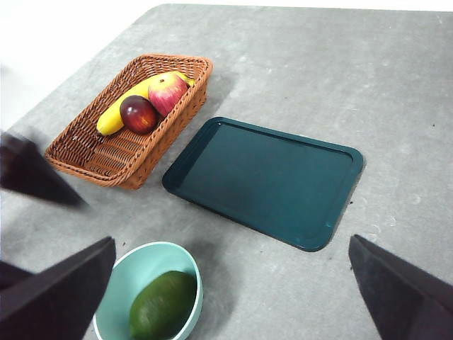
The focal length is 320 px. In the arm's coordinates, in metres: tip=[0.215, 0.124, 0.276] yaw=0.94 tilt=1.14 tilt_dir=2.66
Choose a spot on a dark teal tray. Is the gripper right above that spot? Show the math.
Dark teal tray: pixel (269, 180)
Spot straight below the gripper: below the picture
Offset right in the picture ≈ -0.019 m
Offset up in the picture ≈ 0.235 m
Picture right, in the arm's axes = (cos(yaw), sin(yaw)) = (cos(0.94), sin(0.94)) = (0.590, 0.808)
Picture up, in the arm's axes = (-sin(yaw), cos(yaw)) = (-0.808, 0.590)
Move = offset right * picture right + offset up * picture up = -0.019 * (0.590, 0.808) + 0.235 * (-0.808, 0.590) = (-0.201, 0.123) m
Goal = tip + move = (0.215, 0.124) + (-0.201, 0.123) = (0.014, 0.247) m
Distance to move = sqrt((-0.201)^2 + 0.123^2) = 0.236 m
Lined up (within 0.02 m)? 0.236 >= 0.02, so no
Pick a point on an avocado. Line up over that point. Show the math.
Avocado: pixel (163, 304)
Spot straight below the gripper: below the picture
Offset right in the picture ≈ -0.139 m
Offset up in the picture ≈ 0.063 m
Picture right, in the arm's axes = (cos(yaw), sin(yaw)) = (cos(0.94), sin(0.94)) = (0.590, 0.808)
Picture up, in the arm's axes = (-sin(yaw), cos(yaw)) = (-0.808, 0.590)
Move = offset right * picture right + offset up * picture up = -0.139 * (0.590, 0.808) + 0.063 * (-0.808, 0.590) = (-0.133, -0.075) m
Goal = tip + move = (0.215, 0.124) + (-0.133, -0.075) = (0.082, 0.049) m
Distance to move = sqrt((-0.133)^2 + (-0.075)^2) = 0.153 m
Lined up already (within 0.02 m)? 0.153 >= 0.02, so no
